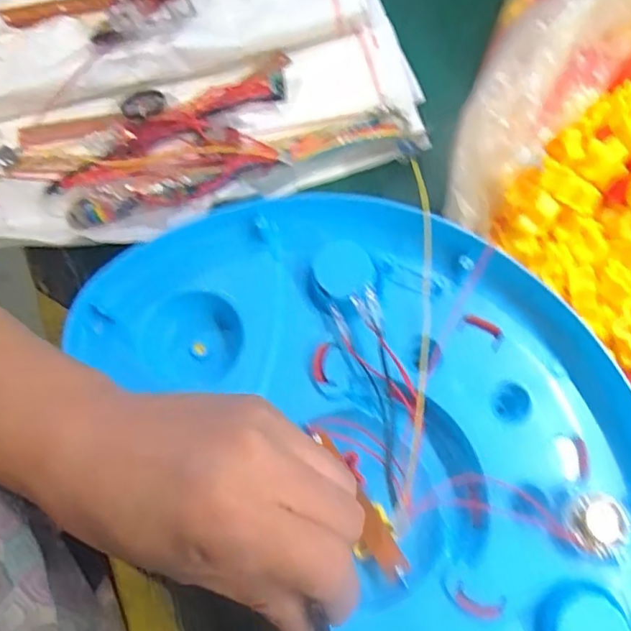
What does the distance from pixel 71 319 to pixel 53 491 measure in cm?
12.4

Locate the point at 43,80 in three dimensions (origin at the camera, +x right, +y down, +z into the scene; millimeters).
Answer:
(-162, -139, 367)

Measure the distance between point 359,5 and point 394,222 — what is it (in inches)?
5.99

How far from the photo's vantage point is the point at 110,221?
0.363 meters

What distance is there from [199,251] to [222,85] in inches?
5.43

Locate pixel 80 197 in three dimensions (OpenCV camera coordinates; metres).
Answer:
(-0.139, -0.069, 0.360)

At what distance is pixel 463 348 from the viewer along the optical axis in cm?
29.6

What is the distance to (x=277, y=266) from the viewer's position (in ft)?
1.052

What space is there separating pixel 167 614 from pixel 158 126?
28.4 centimetres

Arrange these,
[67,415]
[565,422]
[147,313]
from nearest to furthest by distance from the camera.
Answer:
[67,415] → [565,422] → [147,313]

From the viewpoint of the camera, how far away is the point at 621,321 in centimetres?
29.0

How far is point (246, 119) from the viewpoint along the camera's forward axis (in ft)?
1.229

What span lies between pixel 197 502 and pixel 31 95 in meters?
0.304

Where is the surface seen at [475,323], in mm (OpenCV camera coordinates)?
(84, 4, 300)

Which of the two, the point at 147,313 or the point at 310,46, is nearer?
the point at 147,313

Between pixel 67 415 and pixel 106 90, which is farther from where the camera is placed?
pixel 106 90

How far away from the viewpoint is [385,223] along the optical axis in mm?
311

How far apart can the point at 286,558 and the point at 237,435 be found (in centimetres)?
4.3

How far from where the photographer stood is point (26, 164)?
0.363 m

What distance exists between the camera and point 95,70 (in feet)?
1.221

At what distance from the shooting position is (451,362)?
294mm

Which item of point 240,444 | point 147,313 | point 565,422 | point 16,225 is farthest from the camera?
point 16,225
